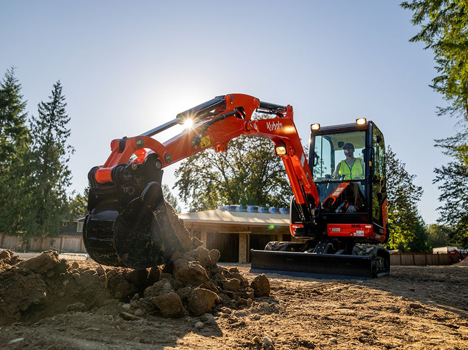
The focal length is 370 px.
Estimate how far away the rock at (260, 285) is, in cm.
518.0
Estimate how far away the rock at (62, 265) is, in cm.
440.6
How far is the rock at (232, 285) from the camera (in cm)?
498.4
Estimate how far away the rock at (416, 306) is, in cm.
487.1
